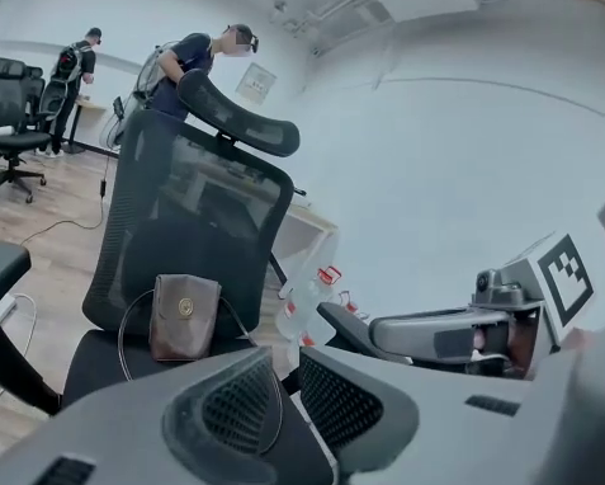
Pixel (x=350, y=210) nearer to the lens than pixel (x=416, y=230)? (yes/no)
Answer:
no
distance from camera to pixel (x=135, y=291)?
Answer:
around 13.2 in
How far from the camera would you say pixel (x=249, y=180) is?
Answer:
around 22.0 in
